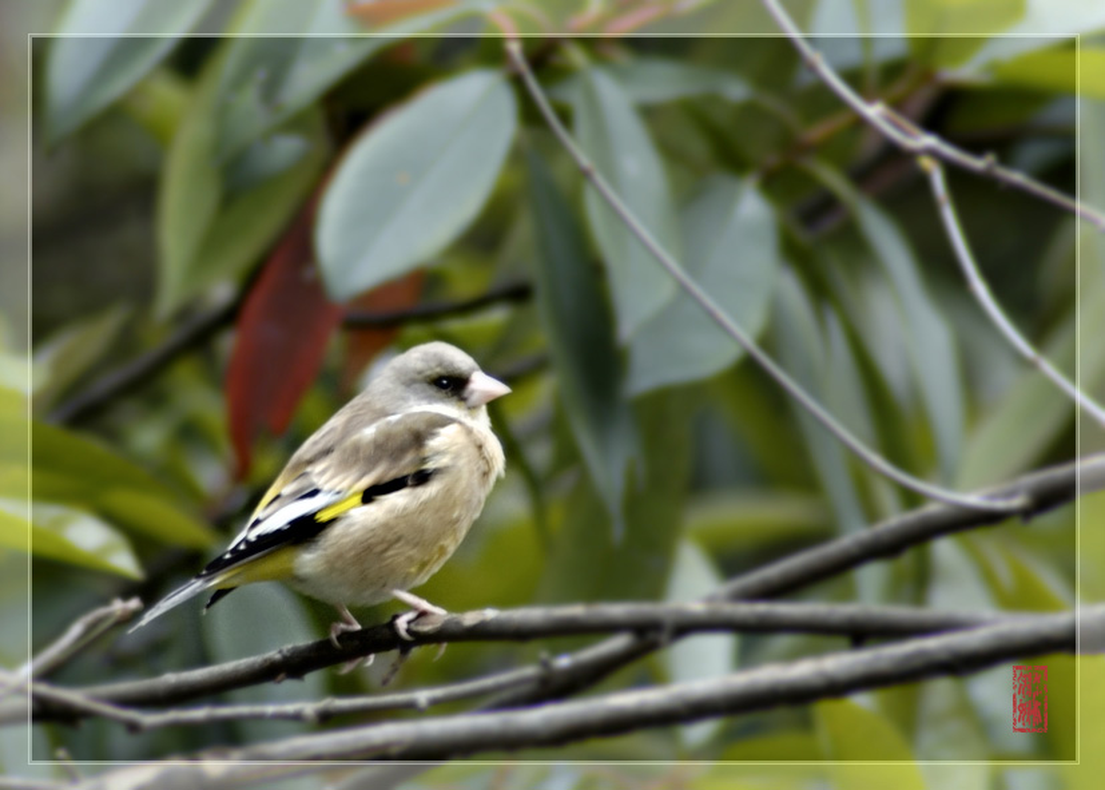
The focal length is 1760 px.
In reality, the small bird at (372,492) is 0.059 metres wide.
The small bird at (372,492) has a depth from the camera of 0.467 metres.
Measured along its longest side, the small bird at (372,492) is about 0.117 metres.
